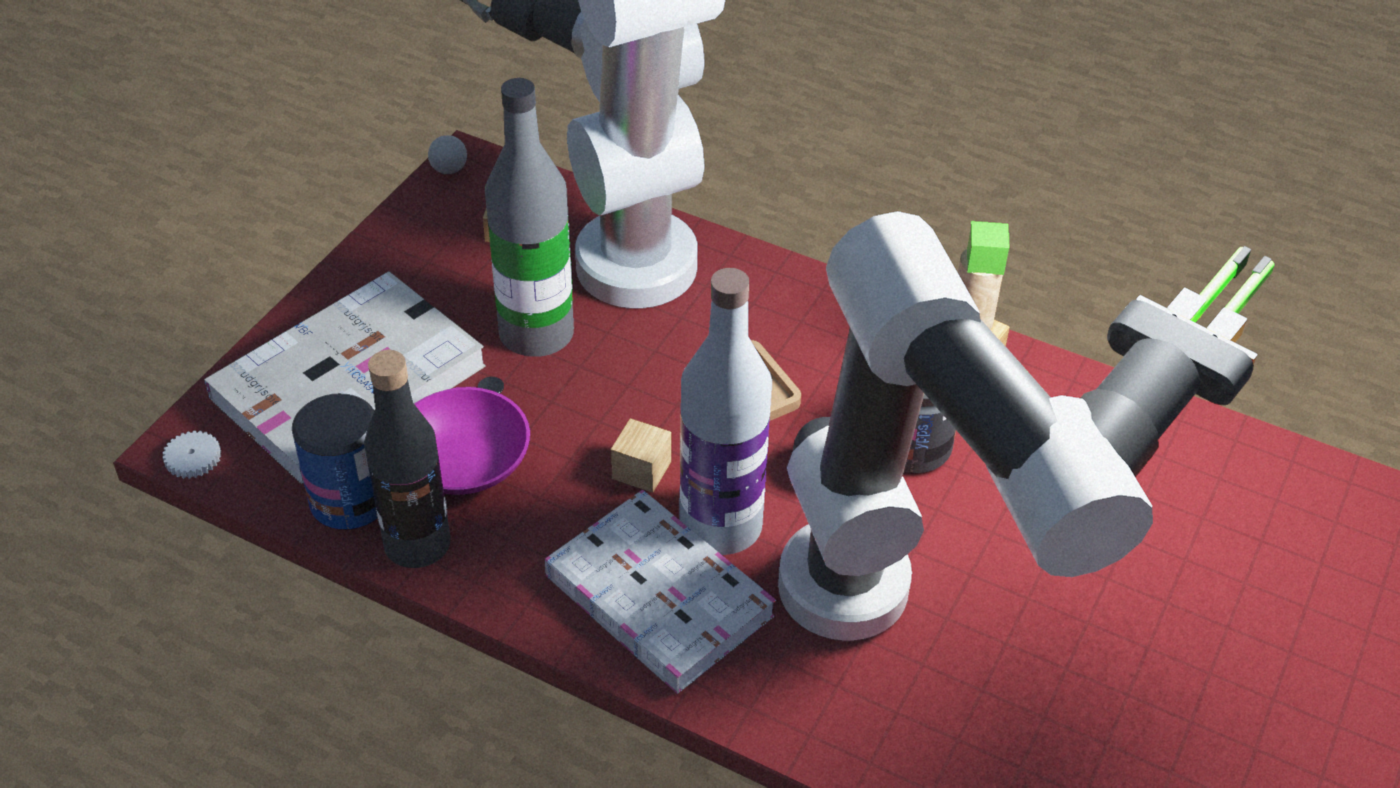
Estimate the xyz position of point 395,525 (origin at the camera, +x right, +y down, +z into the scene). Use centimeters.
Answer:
(-26.4, 11.4, 147.2)

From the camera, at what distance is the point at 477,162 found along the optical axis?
1.907m

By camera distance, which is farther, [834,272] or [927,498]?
[927,498]

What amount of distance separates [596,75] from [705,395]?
0.573 meters

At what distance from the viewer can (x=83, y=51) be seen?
3503mm

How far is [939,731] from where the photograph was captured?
1.405 metres

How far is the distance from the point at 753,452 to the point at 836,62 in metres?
2.217

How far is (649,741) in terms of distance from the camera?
239.6cm

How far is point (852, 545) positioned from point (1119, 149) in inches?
85.17

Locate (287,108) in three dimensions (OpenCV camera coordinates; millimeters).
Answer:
(-823, -569, 3382)

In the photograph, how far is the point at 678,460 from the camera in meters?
1.606

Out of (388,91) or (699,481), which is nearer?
(699,481)

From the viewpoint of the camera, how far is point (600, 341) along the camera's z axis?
1.714 metres

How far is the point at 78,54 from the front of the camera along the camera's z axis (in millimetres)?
3496

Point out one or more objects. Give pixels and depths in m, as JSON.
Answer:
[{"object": "bottle", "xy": [404, 468], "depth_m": 1.416}, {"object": "gear", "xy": [191, 454], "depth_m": 1.590}]

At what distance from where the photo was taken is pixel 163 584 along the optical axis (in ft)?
8.434

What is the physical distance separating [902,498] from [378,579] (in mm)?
476

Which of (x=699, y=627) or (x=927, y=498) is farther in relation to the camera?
(x=927, y=498)
